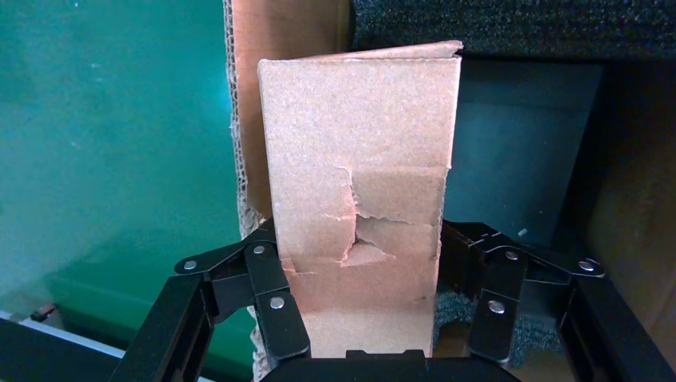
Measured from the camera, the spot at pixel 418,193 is 4.4 in away.
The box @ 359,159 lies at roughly 4.3 in from the camera.
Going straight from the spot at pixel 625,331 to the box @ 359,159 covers 3.2 in.
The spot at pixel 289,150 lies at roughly 4.3 in from the camera.
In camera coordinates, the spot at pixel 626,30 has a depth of 8.7 in.
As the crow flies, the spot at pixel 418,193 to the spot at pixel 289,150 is 1.7 in.
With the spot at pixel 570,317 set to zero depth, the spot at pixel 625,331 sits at -0.8 in.
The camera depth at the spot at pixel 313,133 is 4.2 in.
